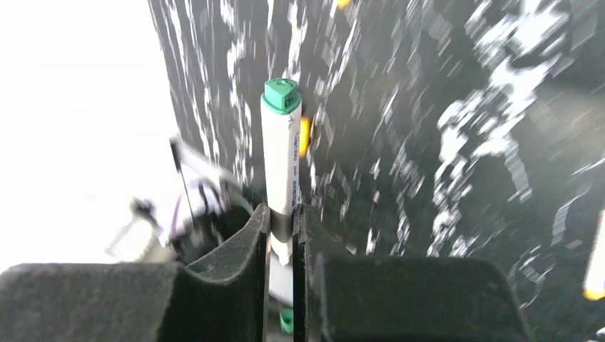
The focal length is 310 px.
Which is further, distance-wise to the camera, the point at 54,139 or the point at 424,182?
the point at 54,139

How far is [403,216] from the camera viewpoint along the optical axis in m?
0.33

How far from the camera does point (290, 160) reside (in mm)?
114

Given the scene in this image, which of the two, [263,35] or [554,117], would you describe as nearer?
[554,117]

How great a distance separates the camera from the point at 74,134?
0.58 metres

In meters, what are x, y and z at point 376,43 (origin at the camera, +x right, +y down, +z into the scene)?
(0.066, -0.117, 0.275)

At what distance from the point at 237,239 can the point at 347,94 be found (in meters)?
0.26

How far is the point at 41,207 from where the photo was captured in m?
0.59

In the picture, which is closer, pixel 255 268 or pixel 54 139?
pixel 255 268

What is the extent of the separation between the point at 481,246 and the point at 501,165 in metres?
0.08

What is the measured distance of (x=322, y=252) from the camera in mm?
86

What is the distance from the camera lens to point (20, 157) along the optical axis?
21.20 inches

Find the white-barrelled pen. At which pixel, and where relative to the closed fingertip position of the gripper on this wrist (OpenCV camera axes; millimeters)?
[280, 153], offset (0, -25, -38)

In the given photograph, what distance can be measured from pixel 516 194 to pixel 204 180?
601mm

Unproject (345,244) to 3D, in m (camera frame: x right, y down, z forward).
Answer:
(0.058, 0.094, 0.416)

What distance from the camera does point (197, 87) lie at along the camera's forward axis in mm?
547

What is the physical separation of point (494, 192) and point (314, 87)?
0.21 metres

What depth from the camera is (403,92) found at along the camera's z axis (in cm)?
27.4
